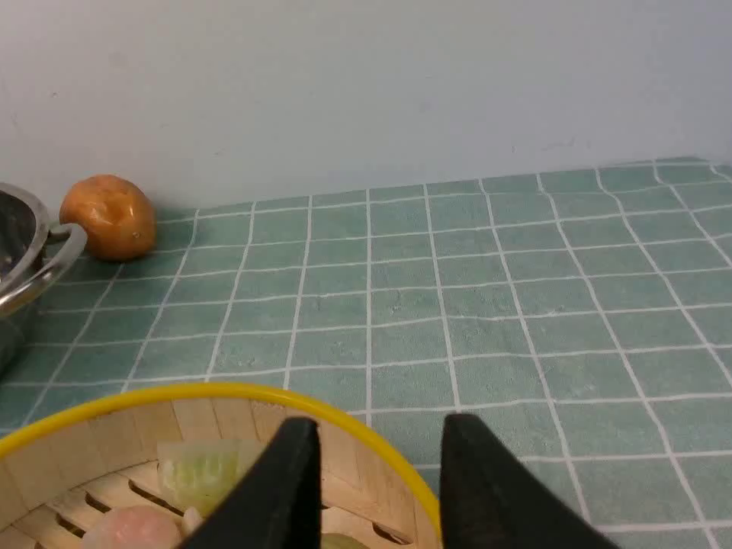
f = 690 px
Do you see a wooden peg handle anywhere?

No

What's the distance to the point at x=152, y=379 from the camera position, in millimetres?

366 mm

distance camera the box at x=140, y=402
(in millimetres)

I don't see the box anywhere in the frame.

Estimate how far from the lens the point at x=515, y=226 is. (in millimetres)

459 mm

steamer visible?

Yes

